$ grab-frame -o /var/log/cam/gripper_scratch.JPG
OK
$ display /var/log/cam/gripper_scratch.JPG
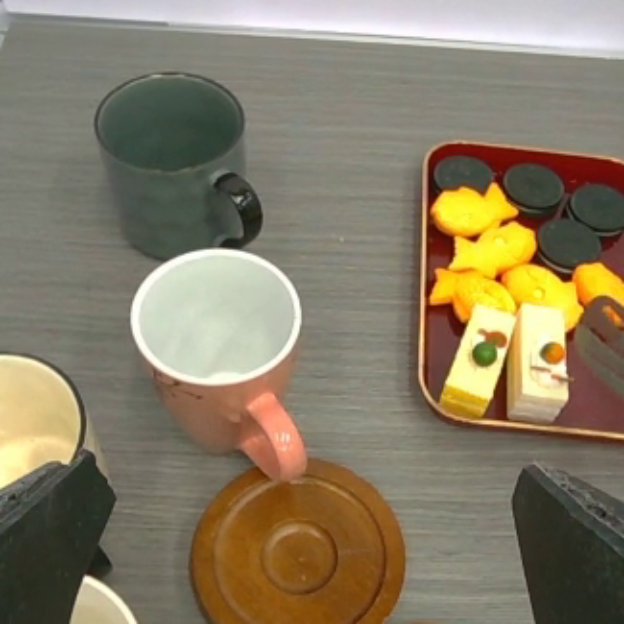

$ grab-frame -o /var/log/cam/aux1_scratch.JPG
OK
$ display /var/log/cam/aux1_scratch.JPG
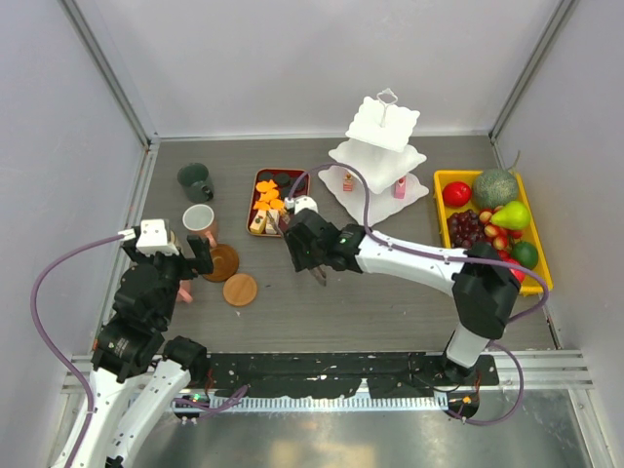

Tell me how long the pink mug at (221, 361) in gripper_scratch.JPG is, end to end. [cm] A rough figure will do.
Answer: 11 cm
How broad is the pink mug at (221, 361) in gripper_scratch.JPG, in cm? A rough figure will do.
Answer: 7 cm
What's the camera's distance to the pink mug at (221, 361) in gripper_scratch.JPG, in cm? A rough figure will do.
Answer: 44 cm
